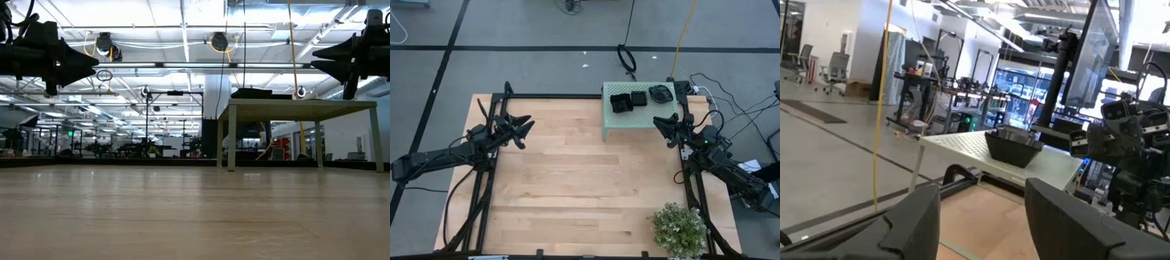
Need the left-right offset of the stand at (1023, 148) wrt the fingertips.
0.093 m to the right
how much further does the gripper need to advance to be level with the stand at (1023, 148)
0.300 m
